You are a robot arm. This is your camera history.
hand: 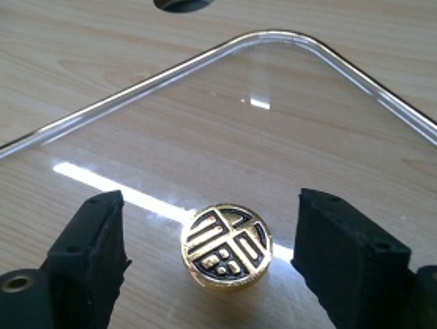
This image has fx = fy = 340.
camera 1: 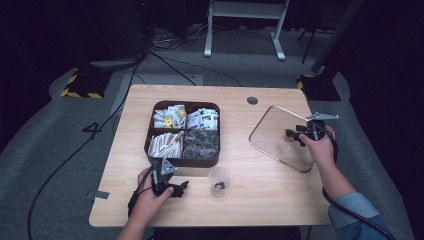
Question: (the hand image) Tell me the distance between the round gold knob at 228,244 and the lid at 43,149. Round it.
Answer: The distance of the round gold knob at 228,244 from the lid at 43,149 is about 5 inches.

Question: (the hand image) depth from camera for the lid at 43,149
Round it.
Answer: From where the picture was taken, the lid at 43,149 is about 8 inches away.

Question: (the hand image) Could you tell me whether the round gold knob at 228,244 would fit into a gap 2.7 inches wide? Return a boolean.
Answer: true

